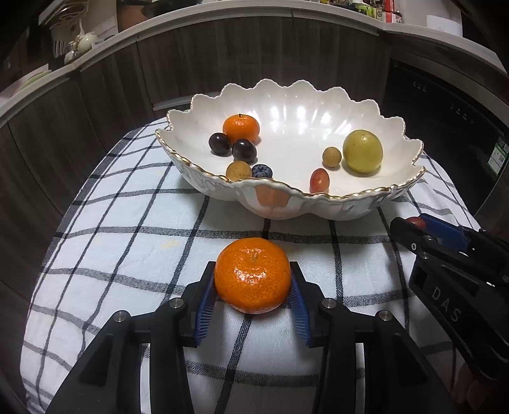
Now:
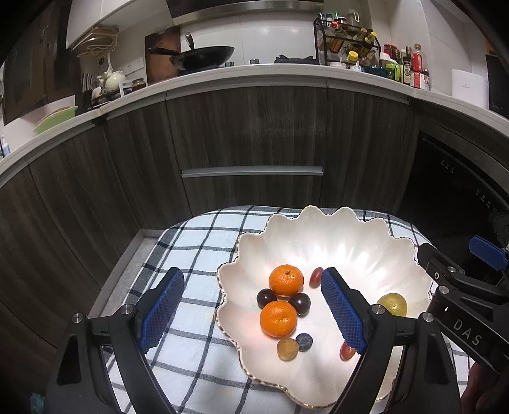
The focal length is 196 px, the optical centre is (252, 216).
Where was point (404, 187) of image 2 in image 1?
hidden
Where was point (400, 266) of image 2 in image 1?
[368, 120]
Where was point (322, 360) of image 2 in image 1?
hidden
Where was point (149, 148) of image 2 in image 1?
[121, 89]
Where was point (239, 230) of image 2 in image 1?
hidden
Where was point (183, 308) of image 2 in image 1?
[136, 174]
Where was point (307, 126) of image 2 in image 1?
[274, 51]
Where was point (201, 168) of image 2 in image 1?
[171, 99]
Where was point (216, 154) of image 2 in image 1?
[186, 83]
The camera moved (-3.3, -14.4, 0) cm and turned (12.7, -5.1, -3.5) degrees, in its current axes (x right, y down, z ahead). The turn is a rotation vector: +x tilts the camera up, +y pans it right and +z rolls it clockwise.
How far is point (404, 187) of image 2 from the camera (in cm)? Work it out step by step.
In image 1: hidden, so can't triangulate
Depth ≈ 66.1 cm
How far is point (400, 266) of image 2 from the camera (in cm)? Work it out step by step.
In image 1: (368, 120)
Lens distortion: too large to triangulate
Depth ≈ 22.2 cm
